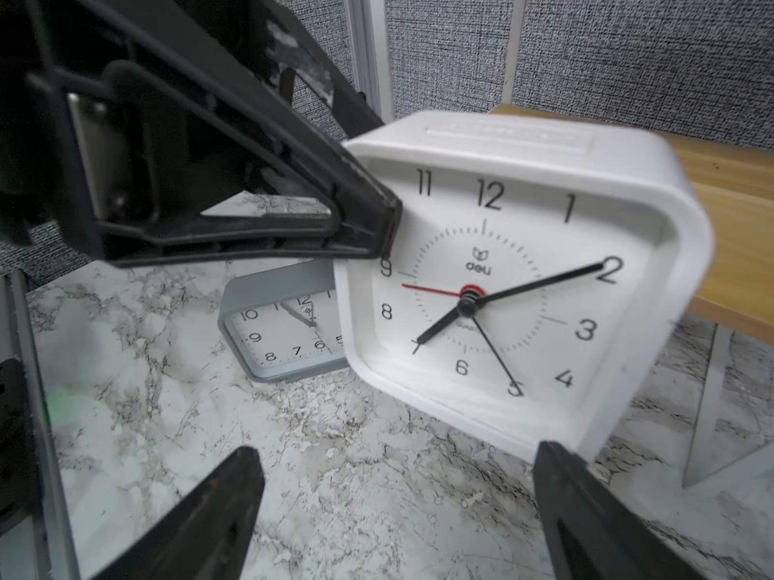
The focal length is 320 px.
Query: Tell me whether the small white rounded-square alarm clock at <512, 281> is left or right of the end effector.
Result: right
Query: What is the remaining forward travel for the fingers to reach the grey-blue rectangular clock at <277, 332>?
Result: approx. 7.9 inches
Query: How far forward must the end effector still travel before its fingertips draw level with the small white rounded-square alarm clock at <512, 281>?
Result: approx. 0.8 inches
Query: In the gripper's own frame, where vertically is the small white rounded-square alarm clock at <512, 281> compared with the gripper's line of pointing?
Result: up 1.8 inches
Query: Measure the sideways offset of the grey-blue rectangular clock at <277, 332> from the jaws.
Result: left 4.7 inches
